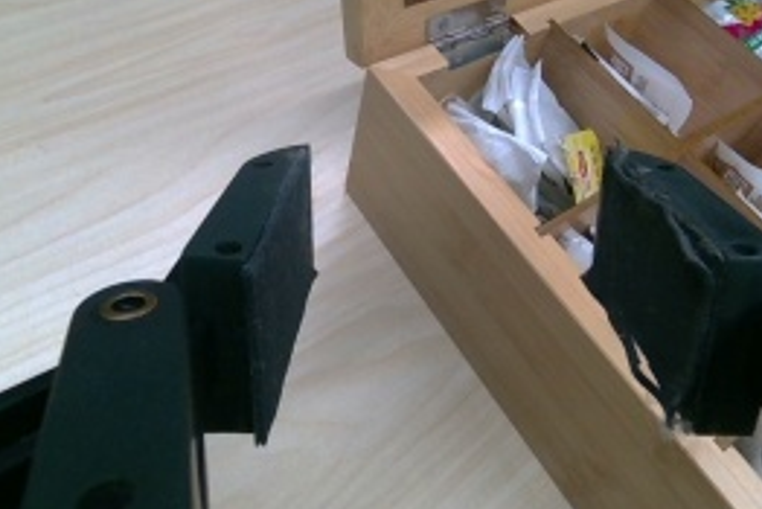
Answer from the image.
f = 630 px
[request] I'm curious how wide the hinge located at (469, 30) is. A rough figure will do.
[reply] 2 cm
